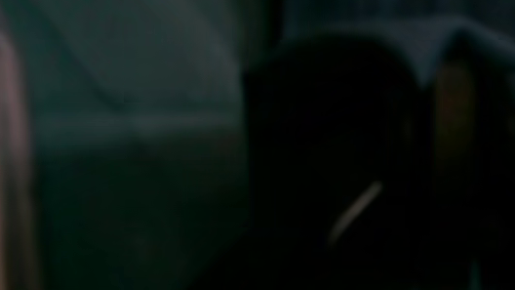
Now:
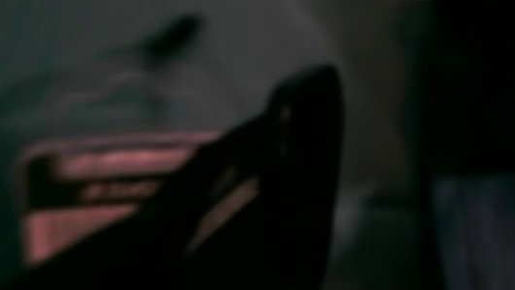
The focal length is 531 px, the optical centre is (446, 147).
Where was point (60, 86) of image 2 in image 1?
out of view
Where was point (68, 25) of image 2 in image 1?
out of view
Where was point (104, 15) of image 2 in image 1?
out of view
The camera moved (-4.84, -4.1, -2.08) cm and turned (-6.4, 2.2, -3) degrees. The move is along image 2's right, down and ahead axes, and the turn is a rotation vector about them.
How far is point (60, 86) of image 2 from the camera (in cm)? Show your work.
In image 1: out of view, so can't triangulate
Estimated depth ≈ 12.9 cm
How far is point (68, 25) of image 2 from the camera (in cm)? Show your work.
In image 1: out of view, so can't triangulate
Estimated depth ≈ 12.9 cm
